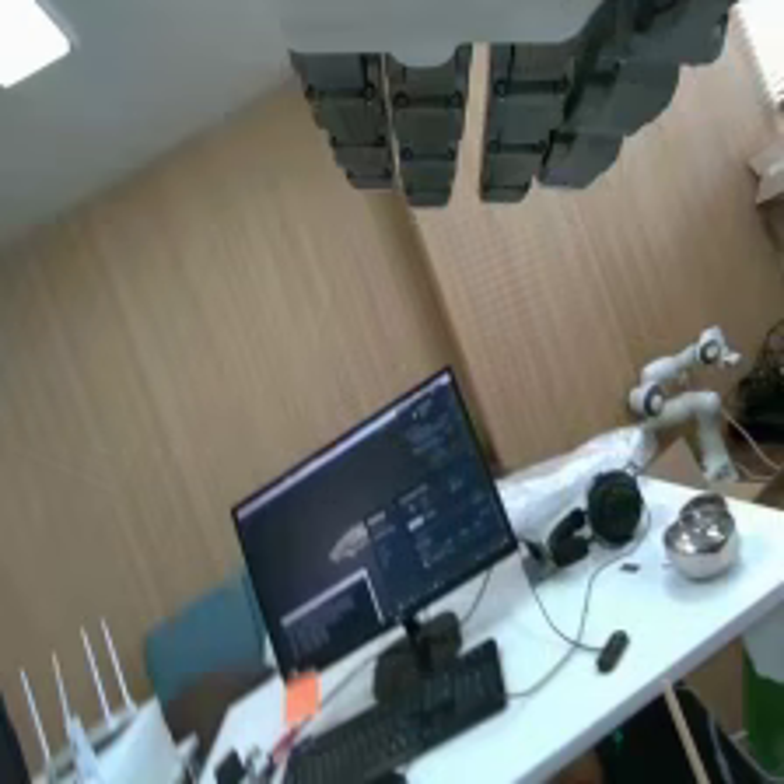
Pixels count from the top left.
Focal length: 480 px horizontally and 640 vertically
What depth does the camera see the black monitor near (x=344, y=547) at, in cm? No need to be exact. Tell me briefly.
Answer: The depth of the black monitor near (x=344, y=547) is 102cm.
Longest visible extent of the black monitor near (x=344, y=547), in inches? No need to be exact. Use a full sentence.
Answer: The object referred to as the black monitor near (x=344, y=547) is roughly 21in long.
